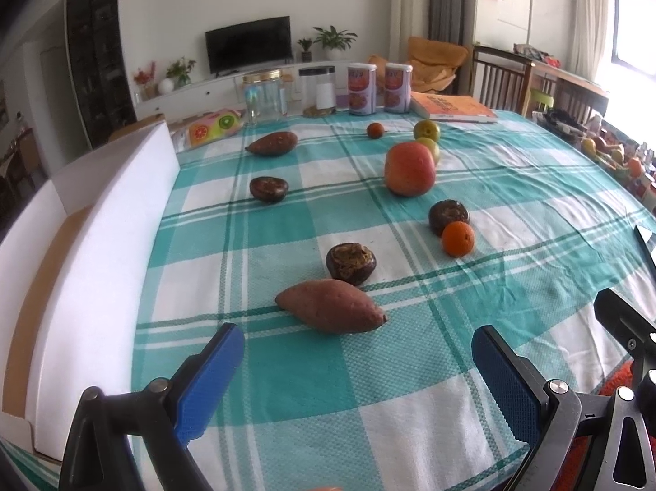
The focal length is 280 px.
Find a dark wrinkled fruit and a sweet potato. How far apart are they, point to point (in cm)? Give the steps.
Dark wrinkled fruit: at (351, 263), depth ≈ 23.2 cm
Sweet potato: at (333, 307), depth ≈ 19.0 cm
Gap in the image plane ≈ 3.1 cm
Depth gap = 23.2 − 19.0 = 4.2 cm
Straight-line distance = √(gap in the image plane² + depth gap²) = √(3.1² + 4.2²) = 5.2 cm
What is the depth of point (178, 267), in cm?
25.5
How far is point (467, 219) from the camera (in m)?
0.282
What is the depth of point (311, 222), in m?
0.306
